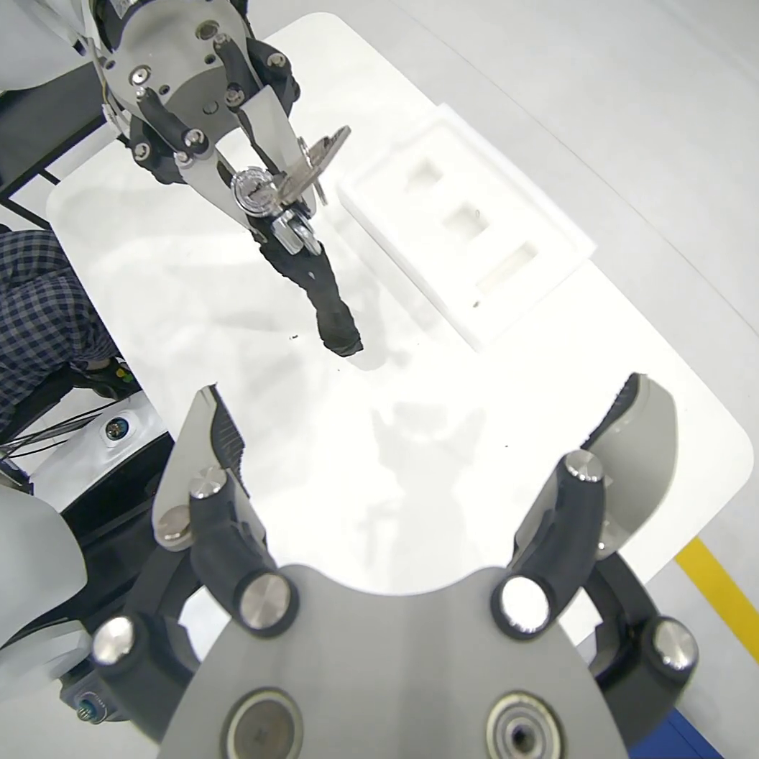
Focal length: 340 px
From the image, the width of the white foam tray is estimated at 8.4 inches.
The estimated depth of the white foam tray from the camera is 18.2 inches.
